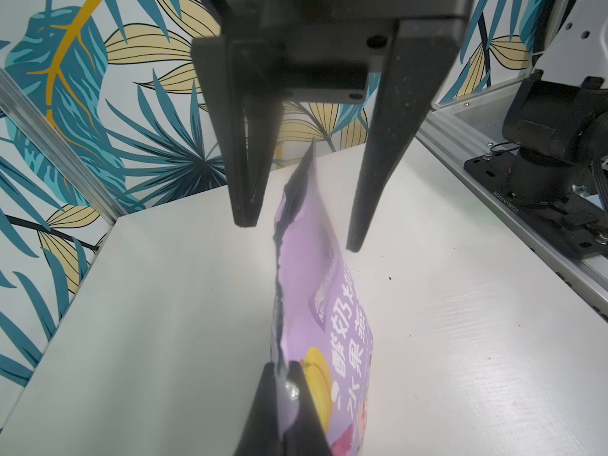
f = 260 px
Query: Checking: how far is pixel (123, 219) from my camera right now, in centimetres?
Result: 58.7 cm.
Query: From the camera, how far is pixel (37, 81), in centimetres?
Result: 43.0 cm.
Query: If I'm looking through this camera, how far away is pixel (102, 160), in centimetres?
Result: 54.3 cm.
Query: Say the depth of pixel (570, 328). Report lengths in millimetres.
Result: 274 mm.
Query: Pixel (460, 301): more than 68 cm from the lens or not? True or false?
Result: False.
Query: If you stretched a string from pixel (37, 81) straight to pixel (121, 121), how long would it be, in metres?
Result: 0.143 m.
